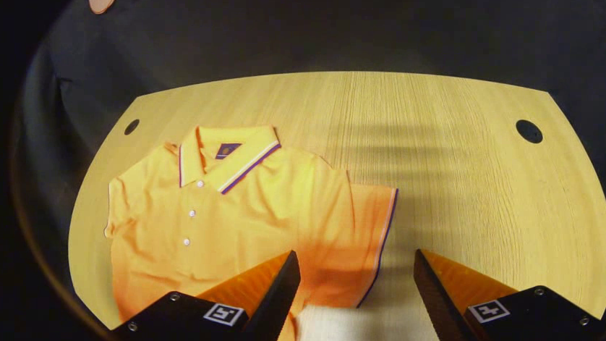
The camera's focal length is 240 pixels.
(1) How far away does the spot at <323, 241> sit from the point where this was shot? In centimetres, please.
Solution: Roughly 22.4 centimetres.
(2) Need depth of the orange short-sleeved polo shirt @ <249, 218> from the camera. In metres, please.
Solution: About 0.261 metres.
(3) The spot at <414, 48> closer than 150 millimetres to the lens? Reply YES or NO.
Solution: NO
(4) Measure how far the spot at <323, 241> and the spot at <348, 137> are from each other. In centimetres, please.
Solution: Approximately 14.9 centimetres.
